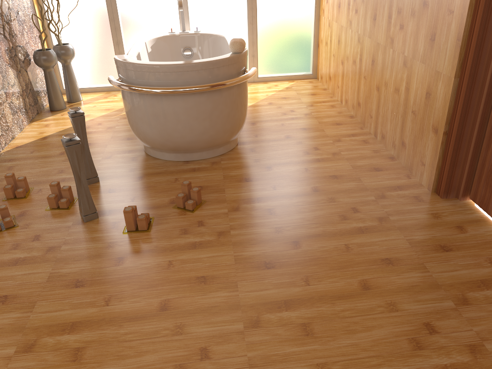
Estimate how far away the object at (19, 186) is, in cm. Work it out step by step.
Endpoints: (3, 188), (32, 188)
True span: about 17.5 cm
Apparent span = 32 - 3 = 29 px
Focal length: about 430 px
Distance = focal length * true span / apparent span = 430 * 17.5 / 29 = 259.5 cm
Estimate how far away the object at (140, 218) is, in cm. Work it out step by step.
Endpoints: (124, 219), (153, 219)
True span: about 14.9 cm
Apparent span = 153 - 124 = 29 px
Distance = focal length * true span / apparent span = 430 * 14.9 / 29 = 220.9 cm
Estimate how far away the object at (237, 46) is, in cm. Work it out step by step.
Endpoints: (229, 45), (245, 45)
True span: about 10.5 cm
Apparent span = 245 - 229 = 16 px
Distance = focal length * true span / apparent span = 430 * 10.5 / 16 = 282.2 cm
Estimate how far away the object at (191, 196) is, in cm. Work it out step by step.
Endpoints: (189, 180), (176, 208)
True span: about 17.0 cm
Apparent span = sqrt((189 - 176)^2 + (208 - 180)^2) = 31 px
Distance = focal length * true span / apparent span = 430 * 17.0 / 31 = 235.8 cm
